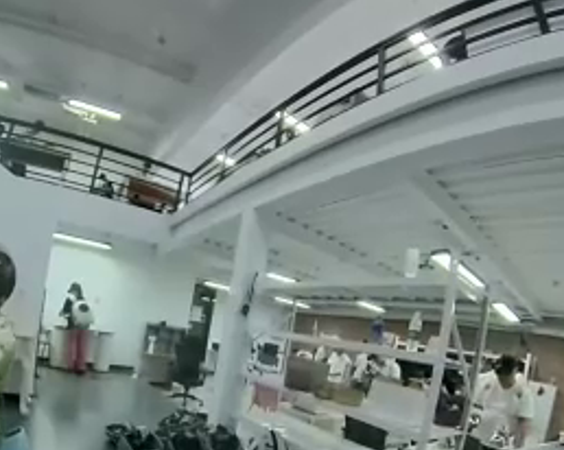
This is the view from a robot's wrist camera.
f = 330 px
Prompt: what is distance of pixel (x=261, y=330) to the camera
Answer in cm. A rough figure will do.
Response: 302 cm

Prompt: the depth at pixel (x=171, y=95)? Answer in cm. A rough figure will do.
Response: 523 cm

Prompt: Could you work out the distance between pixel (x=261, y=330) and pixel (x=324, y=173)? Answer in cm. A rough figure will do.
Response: 151 cm

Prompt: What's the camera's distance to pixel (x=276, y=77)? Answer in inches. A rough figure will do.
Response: 183 in

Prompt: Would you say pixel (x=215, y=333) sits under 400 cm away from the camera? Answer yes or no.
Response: No

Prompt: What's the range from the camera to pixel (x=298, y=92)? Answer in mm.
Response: 3763 mm

